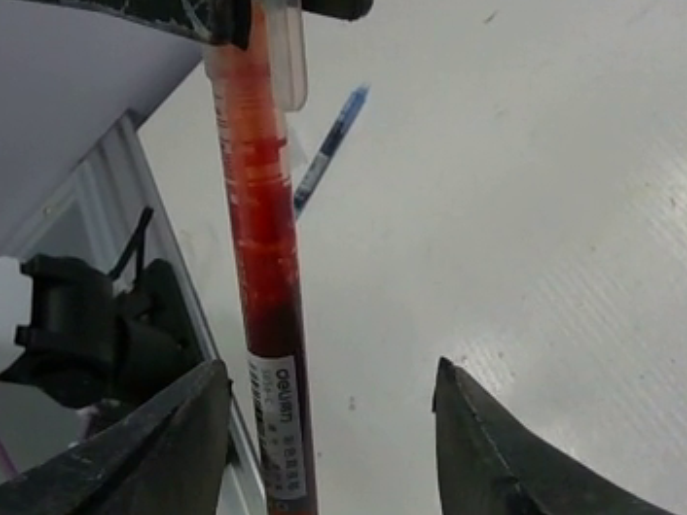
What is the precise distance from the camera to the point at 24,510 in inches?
3.13

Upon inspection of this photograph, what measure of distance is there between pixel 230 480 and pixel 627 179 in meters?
0.331

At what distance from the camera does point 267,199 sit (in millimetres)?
111

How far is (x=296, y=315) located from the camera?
0.121m

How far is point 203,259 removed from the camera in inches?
24.93

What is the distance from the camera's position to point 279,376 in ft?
0.408

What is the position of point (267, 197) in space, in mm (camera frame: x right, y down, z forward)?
(-11, -9, 111)

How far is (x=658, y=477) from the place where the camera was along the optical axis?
0.372 meters

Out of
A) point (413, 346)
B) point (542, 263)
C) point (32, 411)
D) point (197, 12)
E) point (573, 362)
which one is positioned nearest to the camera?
point (197, 12)

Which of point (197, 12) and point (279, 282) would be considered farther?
point (279, 282)

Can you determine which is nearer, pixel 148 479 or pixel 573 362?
pixel 148 479

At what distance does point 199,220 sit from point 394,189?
197 millimetres

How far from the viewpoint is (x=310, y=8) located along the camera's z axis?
100mm

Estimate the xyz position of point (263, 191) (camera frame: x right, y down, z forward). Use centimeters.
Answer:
(-1.1, -0.9, 11.0)

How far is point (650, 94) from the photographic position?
0.443 meters

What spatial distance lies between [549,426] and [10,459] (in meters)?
0.516

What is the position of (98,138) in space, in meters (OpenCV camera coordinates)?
(-0.250, -0.120, 0.785)

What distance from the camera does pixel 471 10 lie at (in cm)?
54.9

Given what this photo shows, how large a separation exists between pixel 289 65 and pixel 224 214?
0.539 meters

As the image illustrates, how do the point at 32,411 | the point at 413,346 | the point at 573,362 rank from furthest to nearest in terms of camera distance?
the point at 32,411 → the point at 413,346 → the point at 573,362

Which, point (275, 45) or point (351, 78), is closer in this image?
point (275, 45)

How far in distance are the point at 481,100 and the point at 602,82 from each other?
8.2 centimetres

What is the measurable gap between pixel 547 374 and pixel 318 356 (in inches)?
6.60
